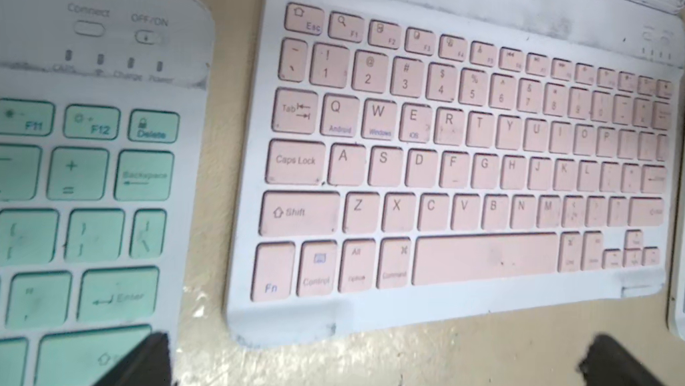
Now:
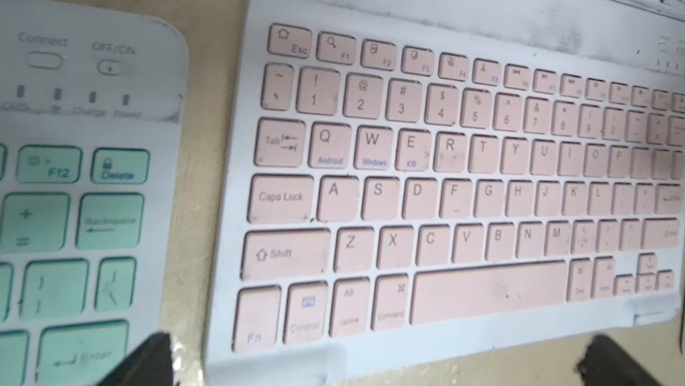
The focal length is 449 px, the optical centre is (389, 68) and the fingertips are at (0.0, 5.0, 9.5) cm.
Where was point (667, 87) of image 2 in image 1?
[652, 74]
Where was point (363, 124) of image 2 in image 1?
[370, 97]
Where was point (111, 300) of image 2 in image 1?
[144, 247]
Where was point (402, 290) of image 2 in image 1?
[405, 252]
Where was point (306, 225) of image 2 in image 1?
[318, 187]
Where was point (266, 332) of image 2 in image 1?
[281, 284]
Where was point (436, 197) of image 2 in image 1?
[436, 167]
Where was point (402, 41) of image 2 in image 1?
[406, 22]
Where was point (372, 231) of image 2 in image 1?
[377, 196]
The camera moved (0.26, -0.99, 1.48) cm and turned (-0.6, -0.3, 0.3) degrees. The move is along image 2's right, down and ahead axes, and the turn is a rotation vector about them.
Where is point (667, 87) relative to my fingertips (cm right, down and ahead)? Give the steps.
Same point in image 1: (652, 74)
Lens distortion: small
Corrected for the turn = (652, 74) rotated by (0.6, 0.3, -0.3) degrees = (655, 68)
Disparity in y = 68 - 87 = -19 px
Pixels from centre = 68 - 68 = 0 px
Depth = (focal length × move down - pixels from centre × move ahead) / disparity = (449 × (-0.99) - 0 × 1.48) / (-19) = (-444.51 - 0) / (-19) = -444.51 / (-19) = 23.4 cm
Right of the camera = (x - centre x) × depth / focal length = (667 - 389) × 23.4 / 449 = 14.5 cm
Down from the camera = (y - centre y) × depth / focal length = (87 - 68) × 23.4 / 449 = 1.0 cm
From the fingertips = (right, down, depth) - fingertips = (14.5, 1.0, 23.4) - (0.0, 5.0, 9.5) = (14.5, -4.0, 13.9) cm
Between the fingers? no
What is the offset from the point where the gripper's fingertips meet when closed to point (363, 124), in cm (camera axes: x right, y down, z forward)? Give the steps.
Same point in image 1: (370, 97)
Lens distortion: small
Corrected for the turn = (370, 97) rotated by (0.6, 0.3, -0.3) degrees = (373, 92)
Disparity in y = 92 - 124 = -32 px
Pixels from centre = 92 - 68 = 24 px
Depth = (focal length × move down - pixels from centre × move ahead) / disparity = (449 × (-0.99) - 24 × 1.48) / (-32) = (-444.51 - 35.52) / (-32) = -480.03 / (-32) = 15.0 cm
Right of the camera ≈ -0.9 cm
Down from the camera ≈ 1.7 cm
From the fingertips = (right, down, depth) - fingertips = (-0.9, 1.7, 15.0) - (0.0, 5.0, 9.5) = (-0.9, -3.3, 5.5) cm
Between the fingers? no
